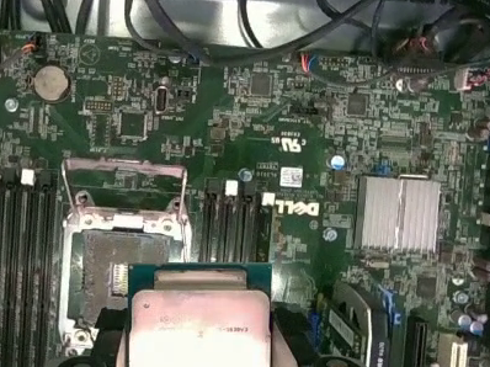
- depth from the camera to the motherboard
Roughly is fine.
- 11in
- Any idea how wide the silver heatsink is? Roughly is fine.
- 2in
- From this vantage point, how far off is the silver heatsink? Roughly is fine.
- 11in
